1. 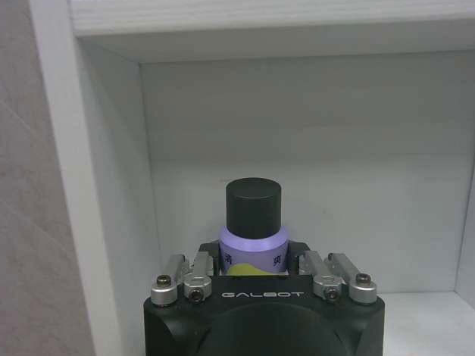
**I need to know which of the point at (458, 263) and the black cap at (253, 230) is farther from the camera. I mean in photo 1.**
the point at (458, 263)

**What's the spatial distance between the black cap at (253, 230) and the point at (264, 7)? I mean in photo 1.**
116 mm

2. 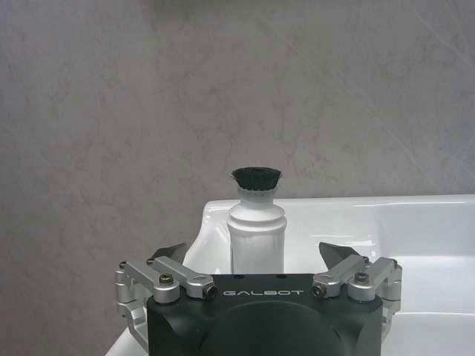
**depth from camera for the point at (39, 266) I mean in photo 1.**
256 mm

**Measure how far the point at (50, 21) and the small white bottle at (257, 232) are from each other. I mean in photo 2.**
402 mm

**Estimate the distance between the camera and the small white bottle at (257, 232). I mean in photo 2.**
185 mm

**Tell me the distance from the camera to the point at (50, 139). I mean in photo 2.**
422 mm

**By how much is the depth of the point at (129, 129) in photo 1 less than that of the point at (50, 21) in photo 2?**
193 mm

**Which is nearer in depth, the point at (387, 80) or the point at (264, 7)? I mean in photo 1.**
the point at (264, 7)

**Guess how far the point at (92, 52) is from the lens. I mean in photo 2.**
378 mm

